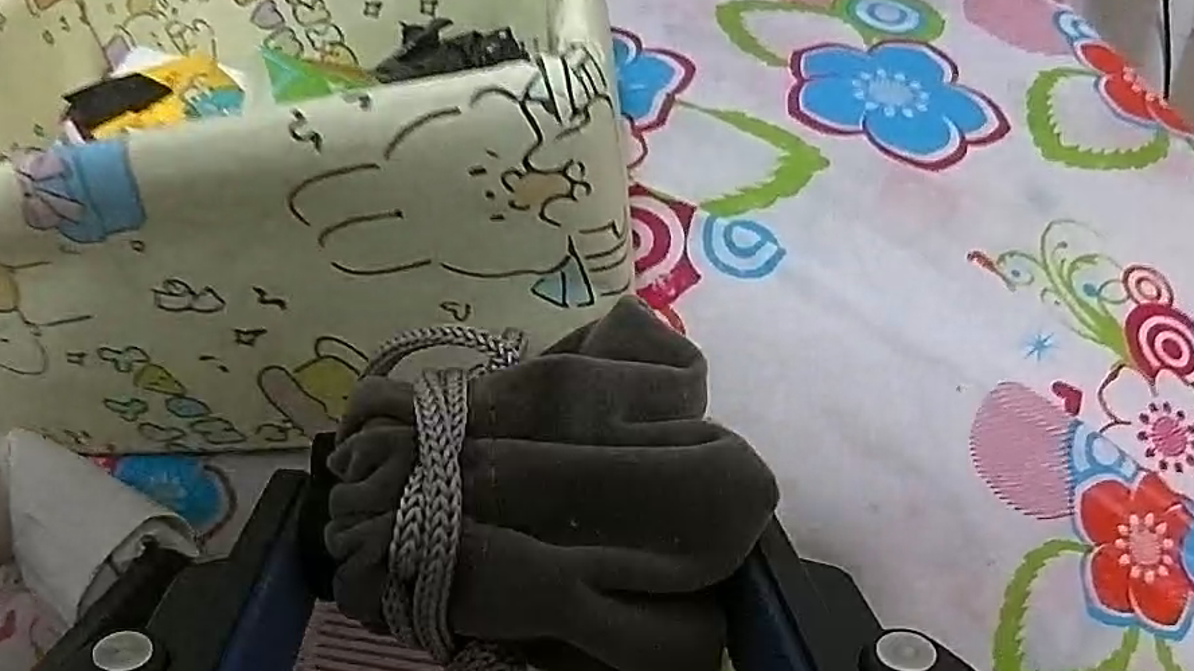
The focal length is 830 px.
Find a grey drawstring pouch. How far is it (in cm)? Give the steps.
Location: (560, 508)
Opposite edges: (330, 510), (776, 498)
Size in pixels = √((776 - 330)² + (510 - 498)²) = 446 px
Real size ≈ 5.5 cm
Depth = focal length × real size / size in pixels = 830 × 5.5 / 446 = 10.2 cm
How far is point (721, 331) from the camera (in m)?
0.208
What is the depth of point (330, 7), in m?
0.261
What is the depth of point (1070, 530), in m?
0.147
